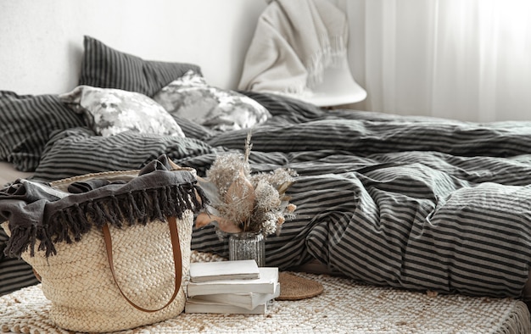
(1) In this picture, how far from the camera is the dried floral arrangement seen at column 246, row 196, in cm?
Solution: ~281.7 centimetres
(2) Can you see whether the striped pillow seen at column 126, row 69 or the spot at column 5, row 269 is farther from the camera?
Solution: the striped pillow seen at column 126, row 69
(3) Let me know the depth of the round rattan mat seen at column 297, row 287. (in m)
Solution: ~2.872 metres
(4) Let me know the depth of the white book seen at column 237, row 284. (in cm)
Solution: ~268.5 centimetres
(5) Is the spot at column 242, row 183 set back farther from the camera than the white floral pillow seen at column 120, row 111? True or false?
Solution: false
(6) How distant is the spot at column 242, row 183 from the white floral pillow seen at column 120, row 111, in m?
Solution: ~1.135 metres
